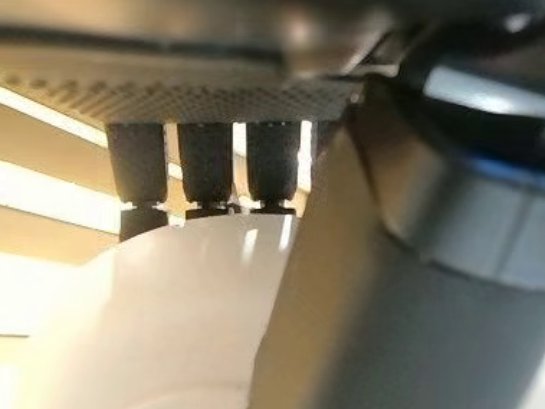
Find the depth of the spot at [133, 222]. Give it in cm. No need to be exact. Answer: 14 cm
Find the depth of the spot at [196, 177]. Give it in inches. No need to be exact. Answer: 5 in
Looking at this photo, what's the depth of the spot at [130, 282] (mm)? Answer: 106 mm
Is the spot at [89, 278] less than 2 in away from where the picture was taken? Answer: no
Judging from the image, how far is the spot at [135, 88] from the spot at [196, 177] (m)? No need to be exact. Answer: 0.07 m
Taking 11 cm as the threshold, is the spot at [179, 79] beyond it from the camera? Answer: no
